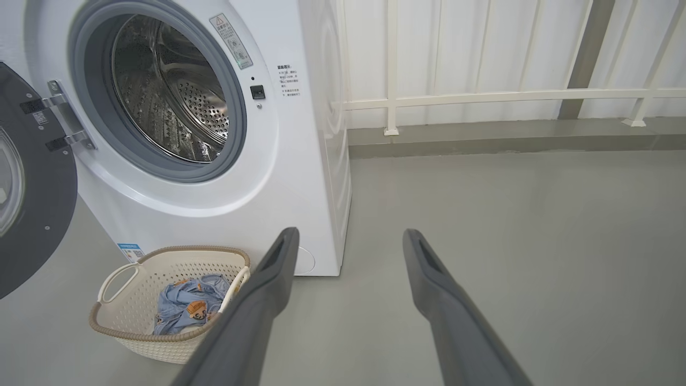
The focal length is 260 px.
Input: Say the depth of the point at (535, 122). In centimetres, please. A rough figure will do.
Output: 123 cm
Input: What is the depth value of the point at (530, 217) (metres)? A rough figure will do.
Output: 0.76 m
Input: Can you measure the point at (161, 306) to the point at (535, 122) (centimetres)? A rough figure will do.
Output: 156 cm
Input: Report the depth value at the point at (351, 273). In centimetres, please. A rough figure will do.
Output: 67 cm
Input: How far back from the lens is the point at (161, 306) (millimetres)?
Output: 542 mm
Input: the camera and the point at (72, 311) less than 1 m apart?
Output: yes
